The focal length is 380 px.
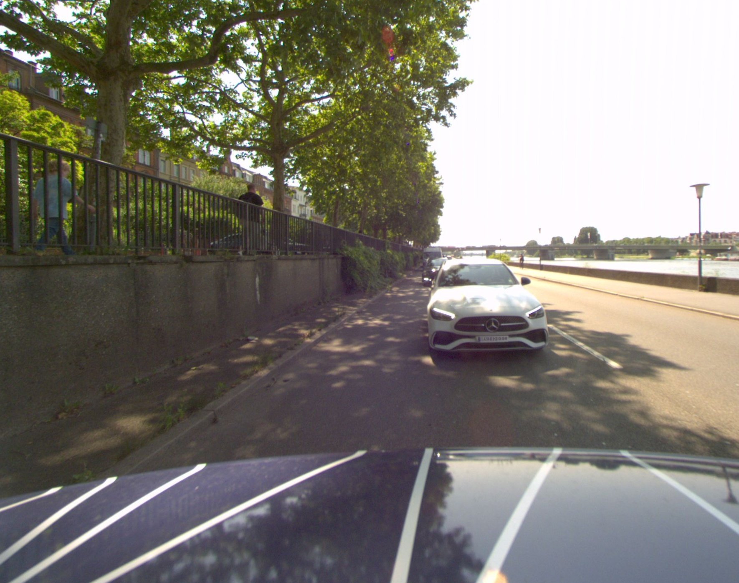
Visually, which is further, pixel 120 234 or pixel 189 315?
pixel 189 315

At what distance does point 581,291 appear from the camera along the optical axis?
1581 cm

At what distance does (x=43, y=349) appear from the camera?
3.85 metres

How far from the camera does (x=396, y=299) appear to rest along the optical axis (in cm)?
1483

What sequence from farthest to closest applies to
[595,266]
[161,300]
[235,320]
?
[595,266]
[235,320]
[161,300]

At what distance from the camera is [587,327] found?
7859mm

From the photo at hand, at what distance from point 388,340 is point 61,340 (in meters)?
4.94

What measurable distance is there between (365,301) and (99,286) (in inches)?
372

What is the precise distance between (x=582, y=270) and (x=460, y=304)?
21729mm

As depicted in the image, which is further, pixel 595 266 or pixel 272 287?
pixel 595 266

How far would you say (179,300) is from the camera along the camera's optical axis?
5577 millimetres

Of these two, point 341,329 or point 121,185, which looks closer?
point 121,185

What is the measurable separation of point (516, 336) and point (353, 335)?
3782 mm

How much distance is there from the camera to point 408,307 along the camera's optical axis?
39.8 feet

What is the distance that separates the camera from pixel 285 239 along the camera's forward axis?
9427 mm

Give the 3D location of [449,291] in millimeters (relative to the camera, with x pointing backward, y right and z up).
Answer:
(-8065, 1768, 8)

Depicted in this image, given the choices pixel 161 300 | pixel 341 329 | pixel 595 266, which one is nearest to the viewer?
pixel 161 300

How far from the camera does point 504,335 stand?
5428 mm

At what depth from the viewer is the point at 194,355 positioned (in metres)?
5.89

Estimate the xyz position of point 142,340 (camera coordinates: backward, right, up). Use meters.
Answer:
(-4.96, -2.55, -0.54)

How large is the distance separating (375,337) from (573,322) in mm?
4909

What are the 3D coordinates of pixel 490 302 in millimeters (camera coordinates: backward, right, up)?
(-5963, 1991, -173)

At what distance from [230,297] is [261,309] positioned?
1089 mm
